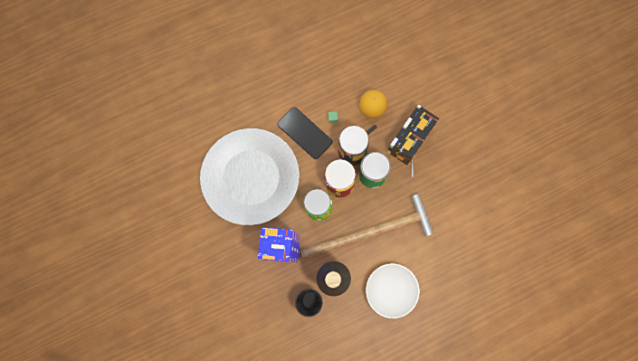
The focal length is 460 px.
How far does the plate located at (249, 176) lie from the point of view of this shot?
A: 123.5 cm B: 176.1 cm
A

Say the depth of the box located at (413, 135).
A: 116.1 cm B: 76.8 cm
A

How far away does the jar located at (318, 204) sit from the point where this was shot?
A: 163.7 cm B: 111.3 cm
B

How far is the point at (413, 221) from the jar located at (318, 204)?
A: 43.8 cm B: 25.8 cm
B

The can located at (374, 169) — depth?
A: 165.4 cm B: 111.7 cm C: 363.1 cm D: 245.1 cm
B

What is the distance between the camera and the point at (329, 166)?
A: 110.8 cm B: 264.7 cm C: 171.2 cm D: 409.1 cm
A

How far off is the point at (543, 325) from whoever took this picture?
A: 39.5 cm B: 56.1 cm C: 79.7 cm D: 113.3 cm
D

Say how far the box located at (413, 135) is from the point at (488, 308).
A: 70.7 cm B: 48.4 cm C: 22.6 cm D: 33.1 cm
B

